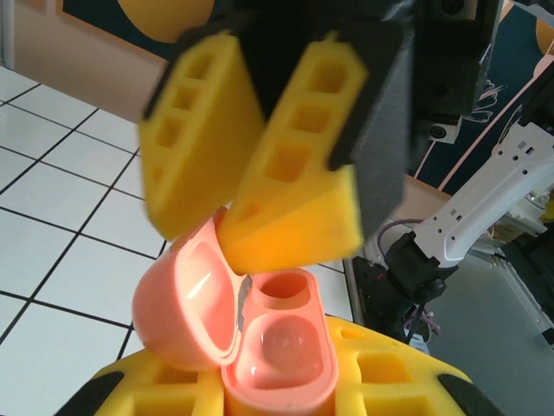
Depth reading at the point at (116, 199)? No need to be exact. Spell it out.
four hundred eighty-four millimetres
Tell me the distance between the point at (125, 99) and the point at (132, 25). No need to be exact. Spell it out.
one hundred forty-one millimetres
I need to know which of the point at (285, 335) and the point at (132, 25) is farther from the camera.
the point at (132, 25)
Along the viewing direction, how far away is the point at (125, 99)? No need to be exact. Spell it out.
six hundred ninety millimetres
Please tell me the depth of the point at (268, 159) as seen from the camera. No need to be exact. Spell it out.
eighty-four millimetres
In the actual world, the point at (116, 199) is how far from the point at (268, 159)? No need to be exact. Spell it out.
four hundred fifty-eight millimetres
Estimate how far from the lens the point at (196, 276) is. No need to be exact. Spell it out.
sixty-seven millimetres
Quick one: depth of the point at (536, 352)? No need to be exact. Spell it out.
six hundred ninety-two millimetres
